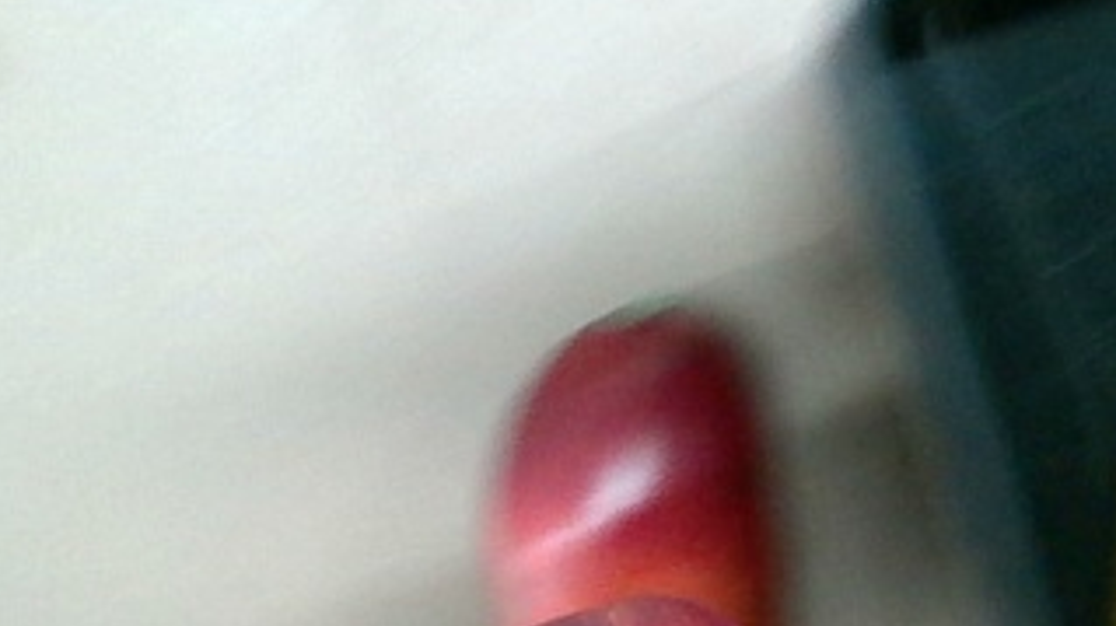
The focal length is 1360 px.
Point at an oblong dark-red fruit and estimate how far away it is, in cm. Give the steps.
Location: (631, 480)
Edges: (498, 477), (767, 477)
Span in pixels = 767 - 498 = 269 px
Actual span ≈ 5.8 cm
Depth = focal length · actual span / span in pixels = 1360 · 5.8 / 269 = 29.3 cm
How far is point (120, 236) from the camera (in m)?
0.313
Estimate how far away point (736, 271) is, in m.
0.325
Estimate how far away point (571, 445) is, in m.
0.280
